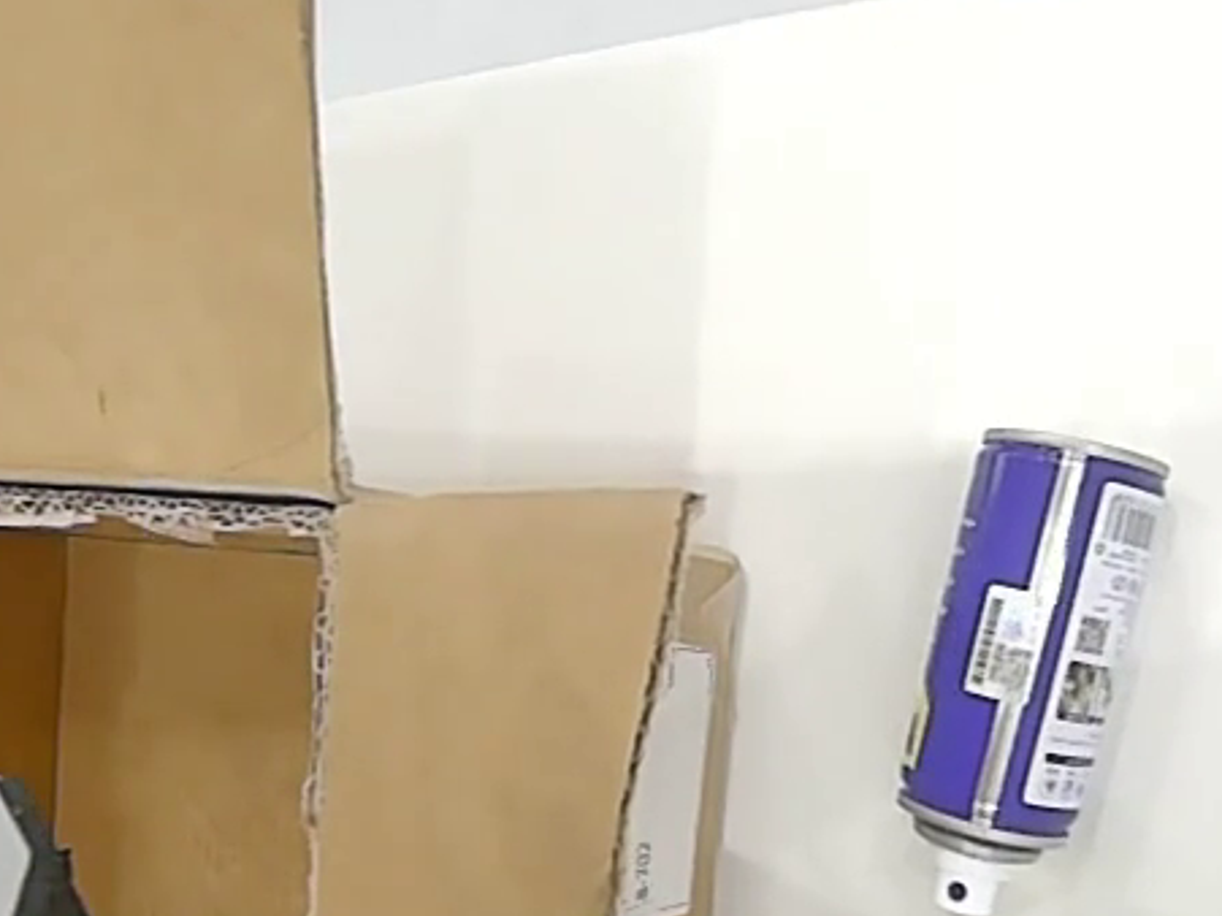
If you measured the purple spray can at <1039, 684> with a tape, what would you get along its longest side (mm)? 117 mm
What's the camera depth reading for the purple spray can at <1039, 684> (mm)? 298 mm
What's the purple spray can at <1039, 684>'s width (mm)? 45 mm
